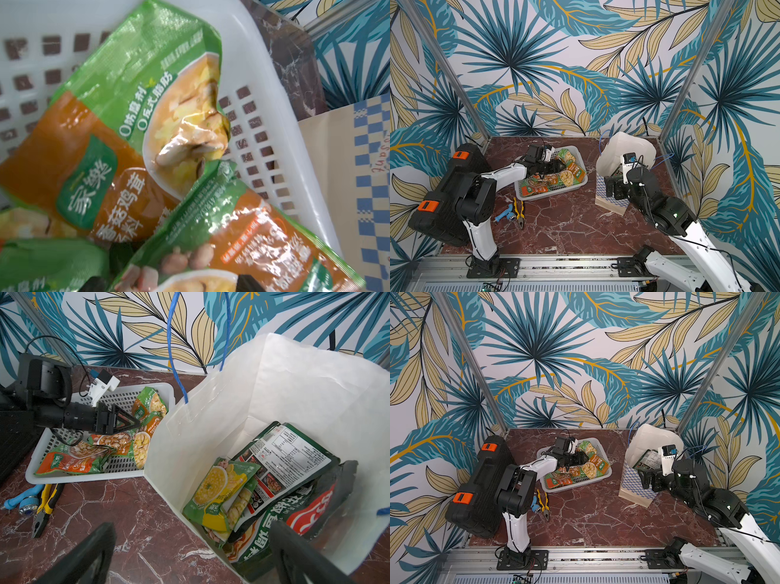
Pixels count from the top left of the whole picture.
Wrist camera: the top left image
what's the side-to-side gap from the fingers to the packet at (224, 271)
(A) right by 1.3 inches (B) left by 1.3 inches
(A) right by 1.3 inches
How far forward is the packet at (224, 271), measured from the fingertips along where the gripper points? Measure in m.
0.020 metres
